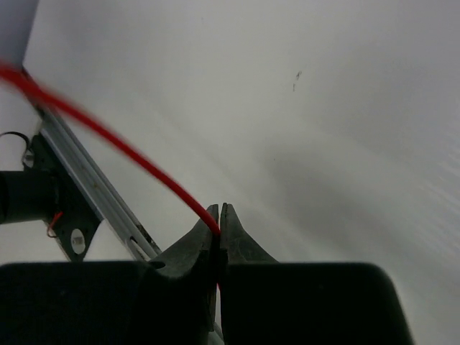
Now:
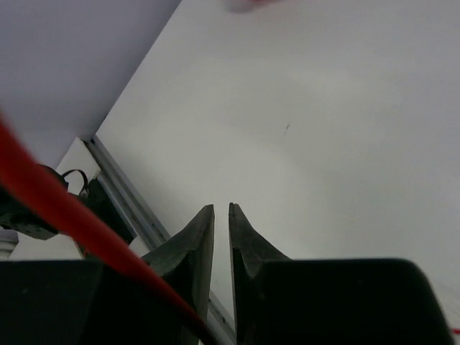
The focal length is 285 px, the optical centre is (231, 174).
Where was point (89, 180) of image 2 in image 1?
[30, 138]
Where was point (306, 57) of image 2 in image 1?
out of view
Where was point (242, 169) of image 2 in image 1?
[228, 146]
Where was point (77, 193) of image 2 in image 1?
[20, 155]
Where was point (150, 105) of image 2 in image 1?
[81, 23]
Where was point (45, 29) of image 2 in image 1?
out of view
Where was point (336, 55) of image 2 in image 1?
out of view
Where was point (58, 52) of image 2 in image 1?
out of view
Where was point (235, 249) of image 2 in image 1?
on the gripper
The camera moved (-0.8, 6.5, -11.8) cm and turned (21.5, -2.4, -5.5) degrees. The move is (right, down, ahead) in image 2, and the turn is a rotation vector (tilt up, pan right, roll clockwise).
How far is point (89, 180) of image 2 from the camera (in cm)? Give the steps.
Match in image 1: (30, 138)
Lens distortion: small
With the camera's turn undone = (30, 138) rotated by (-21.5, 2.4, 5.5) degrees = (44, 227)
Parallax in y = 227 - 180 = 47 px
Pixels from centre = 227 - 174 = 53 px
Depth = (focal length · move down - pixels from centre · move ahead) / parallax = (285 · 6.5 - 53 · (-11.8)) / 47 = (1852.5 - (-625.4)) / 47 = 2477.9 / 47 = 52.7 cm
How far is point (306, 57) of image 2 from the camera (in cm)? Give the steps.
Match in image 1: out of view, so can't triangulate
Estimated depth ≈ 32.8 cm
